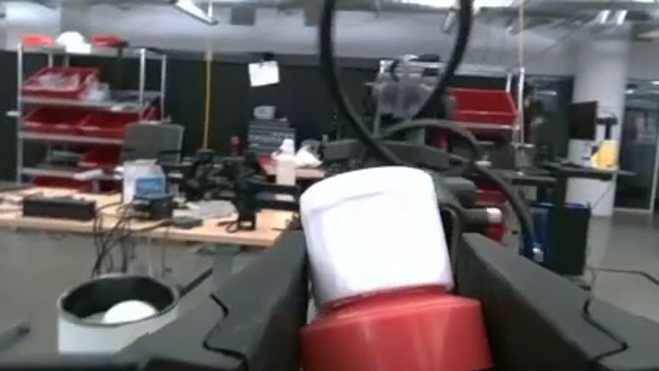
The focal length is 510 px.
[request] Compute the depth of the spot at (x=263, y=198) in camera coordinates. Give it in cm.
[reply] 204.0 cm
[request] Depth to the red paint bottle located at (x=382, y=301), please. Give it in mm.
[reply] 84 mm
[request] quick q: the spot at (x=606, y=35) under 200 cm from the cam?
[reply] No
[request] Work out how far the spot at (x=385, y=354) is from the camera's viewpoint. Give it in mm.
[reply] 77 mm
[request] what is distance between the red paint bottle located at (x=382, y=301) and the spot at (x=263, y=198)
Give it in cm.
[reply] 197.5 cm
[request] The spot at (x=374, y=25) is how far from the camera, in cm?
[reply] 486.7 cm
